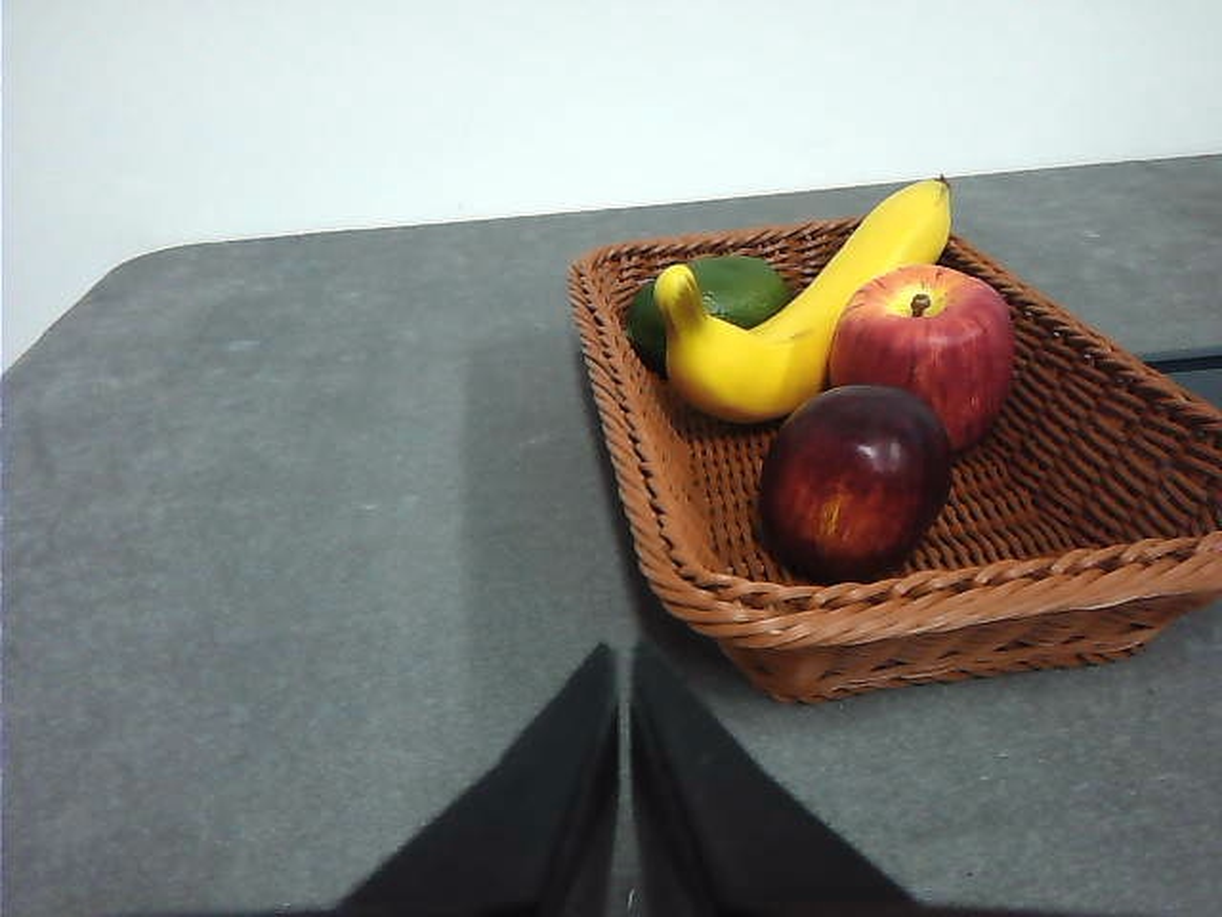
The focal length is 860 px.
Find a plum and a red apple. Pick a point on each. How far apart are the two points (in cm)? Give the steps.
Plum: at (854, 478), depth ≈ 26.7 cm
Red apple: at (923, 350), depth ≈ 31.8 cm
Offset across the image ≈ 6.0 cm
Depth offset = 31.8 − 26.7 = 5.1 cm
Distance = √(offset across the image² + depth offset²) = √(6.0² + 5.1²) = 7.9 cm
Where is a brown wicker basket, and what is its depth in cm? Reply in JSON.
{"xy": [915, 621], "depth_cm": 21.2}
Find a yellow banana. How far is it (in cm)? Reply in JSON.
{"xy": [787, 325], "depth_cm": 37.6}
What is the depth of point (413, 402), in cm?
43.9
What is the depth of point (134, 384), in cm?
46.8
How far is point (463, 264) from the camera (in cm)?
60.8
